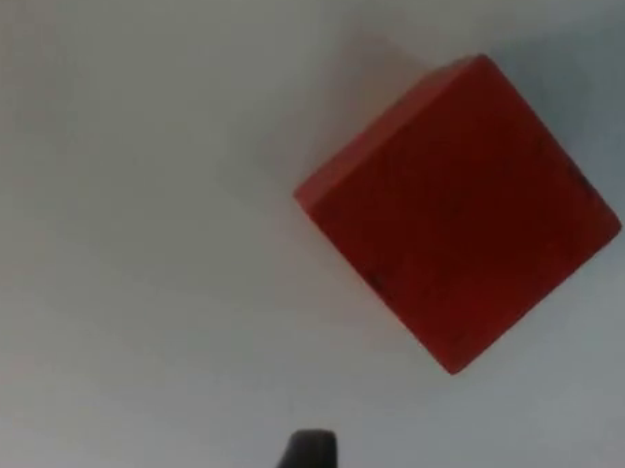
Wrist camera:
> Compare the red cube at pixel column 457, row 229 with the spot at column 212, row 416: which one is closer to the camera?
The red cube at pixel column 457, row 229
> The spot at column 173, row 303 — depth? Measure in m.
~0.227 m
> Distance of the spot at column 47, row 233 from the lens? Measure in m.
~0.224 m
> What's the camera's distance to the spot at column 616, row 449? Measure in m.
~0.239 m
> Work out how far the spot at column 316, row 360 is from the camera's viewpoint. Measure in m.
~0.231 m
